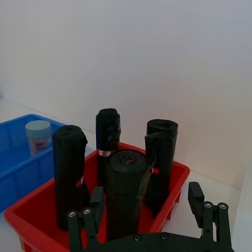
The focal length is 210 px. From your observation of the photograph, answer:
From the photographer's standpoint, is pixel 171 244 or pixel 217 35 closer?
pixel 171 244

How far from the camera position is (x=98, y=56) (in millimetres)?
517

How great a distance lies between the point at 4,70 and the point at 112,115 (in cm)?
60.1

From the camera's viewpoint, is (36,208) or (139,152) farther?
(36,208)

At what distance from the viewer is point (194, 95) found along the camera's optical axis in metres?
0.417

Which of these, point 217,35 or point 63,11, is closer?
point 217,35

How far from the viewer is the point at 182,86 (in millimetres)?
424

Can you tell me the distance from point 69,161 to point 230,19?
13.64 inches

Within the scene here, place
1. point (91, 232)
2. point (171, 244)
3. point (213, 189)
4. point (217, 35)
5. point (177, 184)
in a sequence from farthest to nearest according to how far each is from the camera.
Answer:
point (213, 189)
point (217, 35)
point (177, 184)
point (91, 232)
point (171, 244)

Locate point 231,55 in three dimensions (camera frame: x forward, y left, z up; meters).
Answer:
(0.356, -0.189, 0.127)

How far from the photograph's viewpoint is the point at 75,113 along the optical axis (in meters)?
0.633

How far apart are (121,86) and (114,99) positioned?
0.042 meters

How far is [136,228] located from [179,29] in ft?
1.163

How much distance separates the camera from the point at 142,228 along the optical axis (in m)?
0.330

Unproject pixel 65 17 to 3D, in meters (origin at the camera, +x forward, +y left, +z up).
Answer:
(0.533, 0.153, 0.275)

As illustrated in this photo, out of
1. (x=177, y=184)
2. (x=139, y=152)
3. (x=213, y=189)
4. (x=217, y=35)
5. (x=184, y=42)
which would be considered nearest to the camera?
(x=139, y=152)

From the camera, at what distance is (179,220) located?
1.148 ft

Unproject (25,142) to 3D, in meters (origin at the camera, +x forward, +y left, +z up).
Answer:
(0.537, 0.250, -0.042)

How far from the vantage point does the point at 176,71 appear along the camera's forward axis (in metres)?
0.423

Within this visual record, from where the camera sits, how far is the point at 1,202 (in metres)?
0.345

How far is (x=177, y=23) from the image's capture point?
391 mm

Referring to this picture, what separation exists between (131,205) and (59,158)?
0.107 m

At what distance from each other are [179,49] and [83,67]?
265 mm
